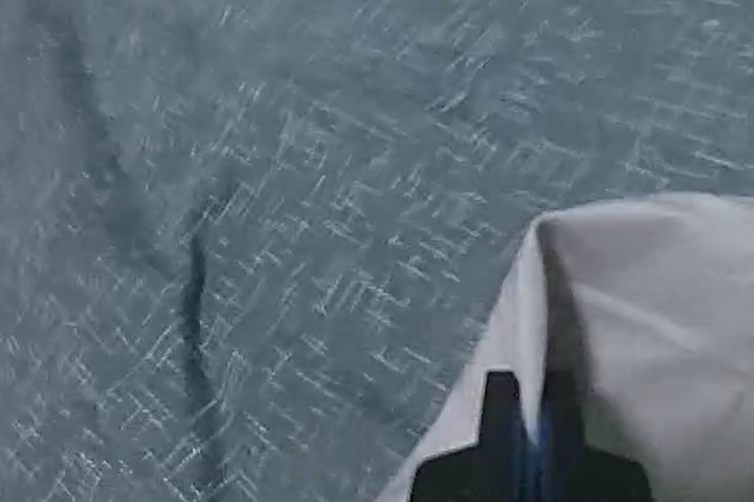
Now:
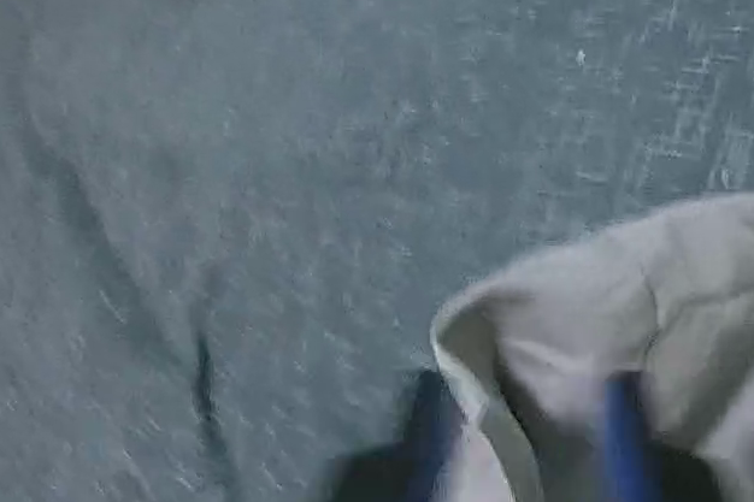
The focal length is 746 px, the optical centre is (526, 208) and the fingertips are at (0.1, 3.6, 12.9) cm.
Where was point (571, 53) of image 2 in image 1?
[698, 18]
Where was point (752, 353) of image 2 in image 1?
out of view
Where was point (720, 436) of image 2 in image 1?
out of view
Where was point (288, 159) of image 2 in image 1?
[339, 61]
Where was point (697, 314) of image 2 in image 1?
out of view
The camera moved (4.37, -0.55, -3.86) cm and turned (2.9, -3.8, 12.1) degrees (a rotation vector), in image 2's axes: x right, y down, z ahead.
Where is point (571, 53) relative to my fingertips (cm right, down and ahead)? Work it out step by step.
Match in image 1: (698, 18)
Lens distortion: small
Corrected for the turn = (698, 18) rotated by (-2.9, 3.8, -12.1) degrees = (708, 18)
Disparity in x = 708 - 571 = 137 px
Pixels from centre = 708 - 526 = 182 px
Depth = (focal length · move right - pixels from centre · move ahead) / disparity = (746 · 4.37 - 182 · (-3.86)) / 137 = (3260.02 - (-702.52)) / 137 = 3962.54 / 137 = 28.9 cm
Right of the camera = (x - centre x) · depth / focal length = (571 - 526) · 28.9 / 746 = 1.7 cm
Down from the camera = (y - centre y) · depth / focal length = (53 - 208) · 28.9 / 746 = -6.0 cm
Offset = (right, down, depth) - fingertips = (1.7, -6.0, 28.9) - (0.1, 3.6, 12.9) = (1.6, -9.6, 16.0) cm
Between the fingers? no
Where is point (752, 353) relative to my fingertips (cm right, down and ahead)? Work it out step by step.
Match in image 1: out of view, so can't triangulate
Depth by eye ≈ 18.2 cm
Right of the camera ≈ 5.8 cm
Down from the camera ≈ 3.7 cm
Offset = (right, down, depth) - fingertips = (5.8, 3.7, 18.2) - (0.1, 3.6, 12.9) = (5.7, 0.1, 5.3) cm
Between the fingers? no
